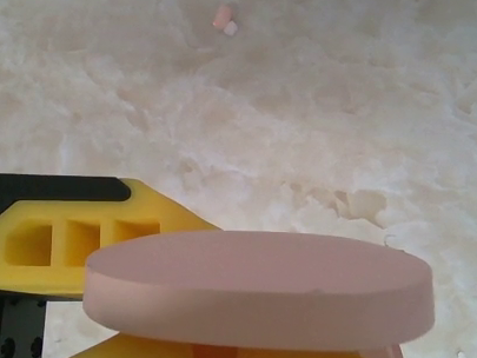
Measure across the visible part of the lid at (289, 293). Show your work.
Real span ≈ 5.5 cm
Edge pixels: (86, 264), (433, 314)
Apparent span = √((433 - 86)² + (314 - 264)²) = 351 px
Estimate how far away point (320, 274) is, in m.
0.070
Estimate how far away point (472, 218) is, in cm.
34.4
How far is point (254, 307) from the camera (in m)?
0.062
